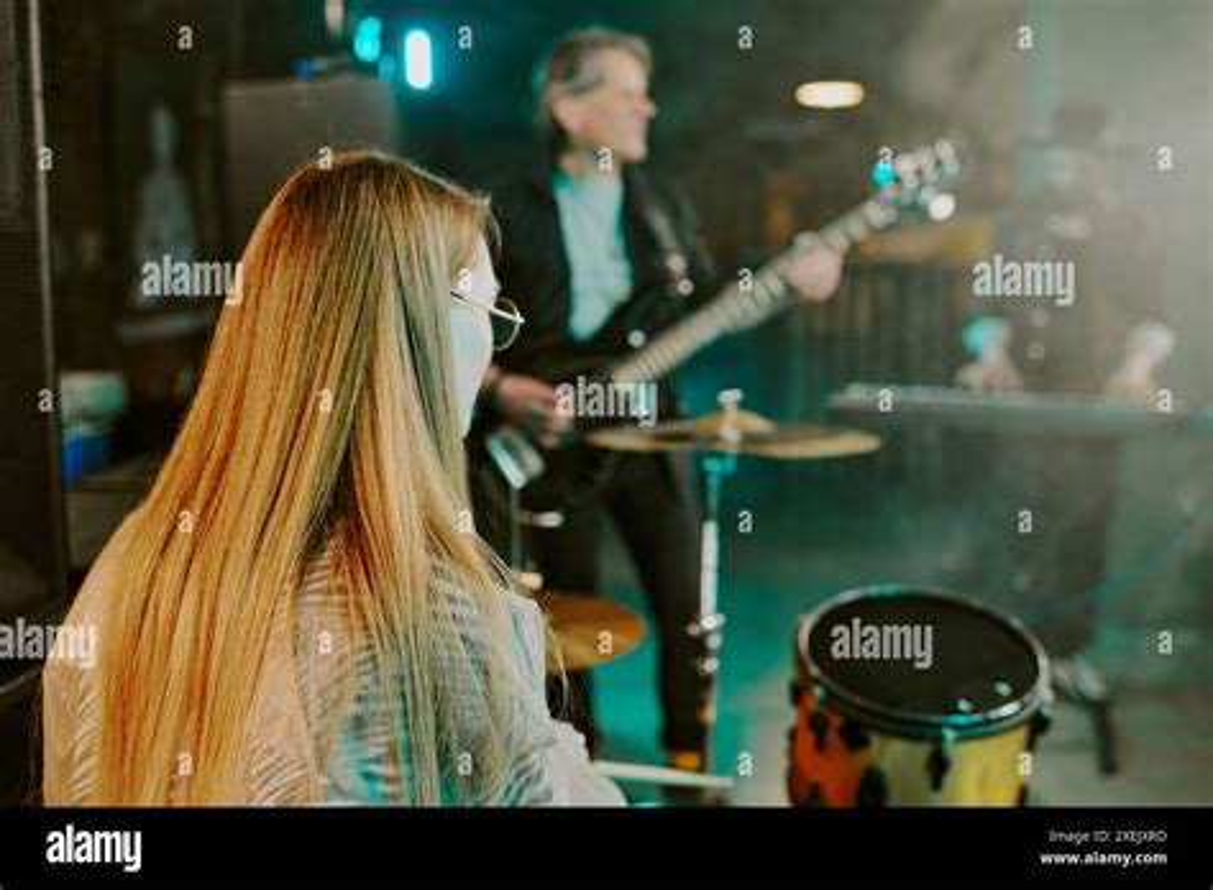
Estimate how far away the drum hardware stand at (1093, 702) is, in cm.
297.3
